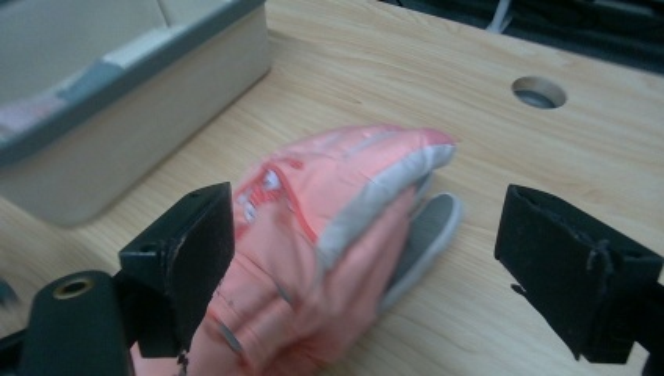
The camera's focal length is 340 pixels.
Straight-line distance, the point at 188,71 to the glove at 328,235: seven inches.
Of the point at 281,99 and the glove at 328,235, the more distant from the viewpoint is the point at 281,99.
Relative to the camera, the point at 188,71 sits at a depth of ten inches.
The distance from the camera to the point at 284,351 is six inches.
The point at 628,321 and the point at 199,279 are three inches apart.
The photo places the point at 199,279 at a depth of three inches.
